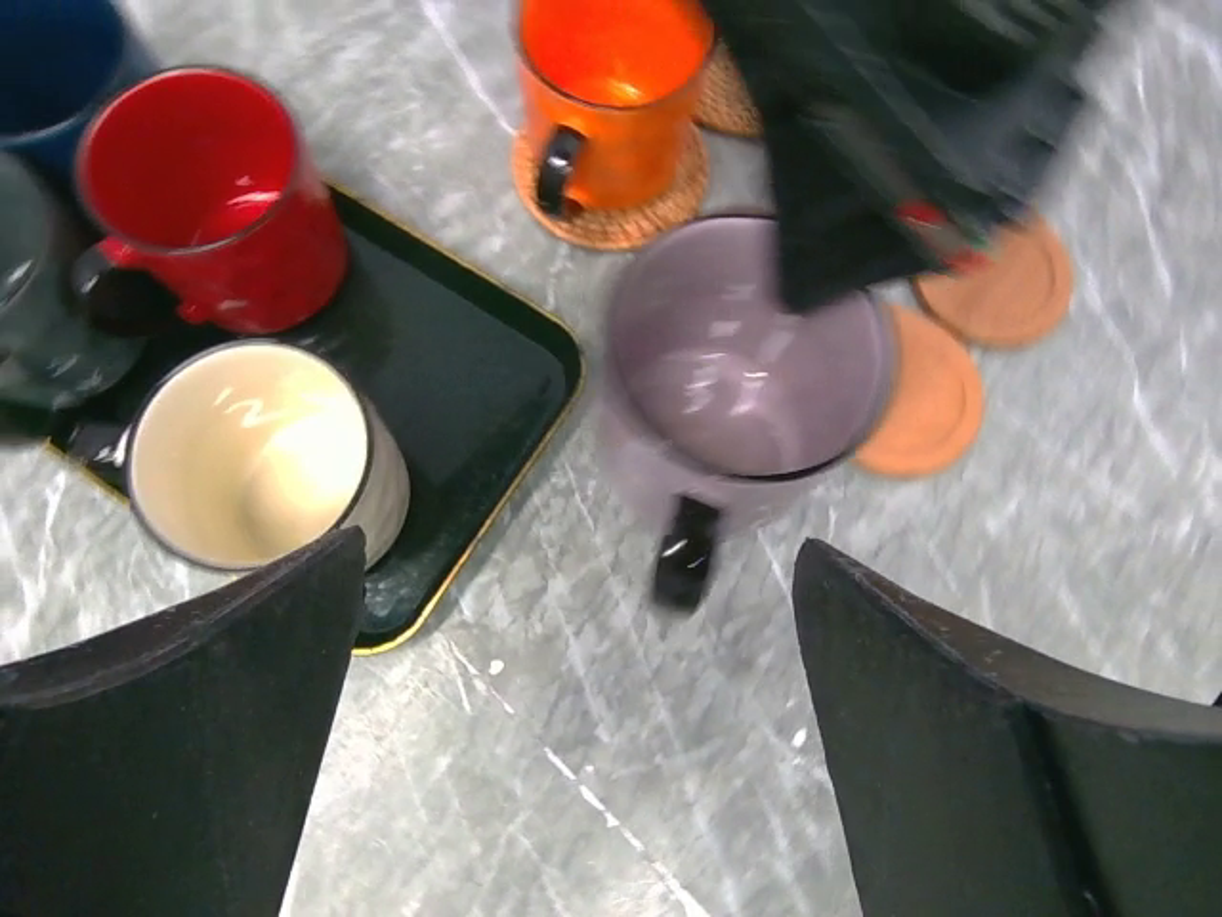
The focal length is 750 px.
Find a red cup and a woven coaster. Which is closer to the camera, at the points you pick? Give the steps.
Red cup: at (205, 191), depth ~ 35.1 cm
Woven coaster: at (608, 230), depth ~ 39.5 cm
Comparison: 35.1 < 39.5
Closer: red cup
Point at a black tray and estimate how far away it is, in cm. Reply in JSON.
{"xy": [472, 373], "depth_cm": 37.3}
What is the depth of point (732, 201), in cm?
40.8
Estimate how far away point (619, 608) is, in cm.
35.1
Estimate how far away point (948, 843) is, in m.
0.080
